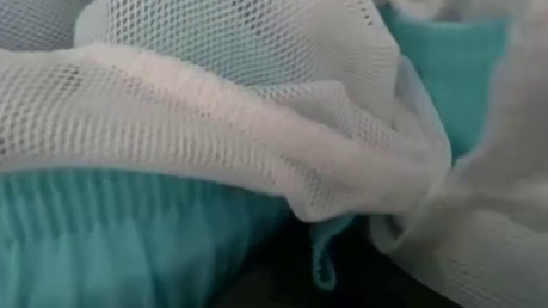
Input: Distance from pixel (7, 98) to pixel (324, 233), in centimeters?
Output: about 6.4 centimeters
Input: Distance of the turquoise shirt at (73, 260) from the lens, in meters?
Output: about 0.074 meters
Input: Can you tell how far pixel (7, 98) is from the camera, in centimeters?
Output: about 6.4 centimeters
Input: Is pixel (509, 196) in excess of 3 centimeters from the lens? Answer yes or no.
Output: yes
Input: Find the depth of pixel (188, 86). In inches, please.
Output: about 2.7 inches
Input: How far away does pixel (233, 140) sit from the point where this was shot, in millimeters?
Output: about 70 millimeters
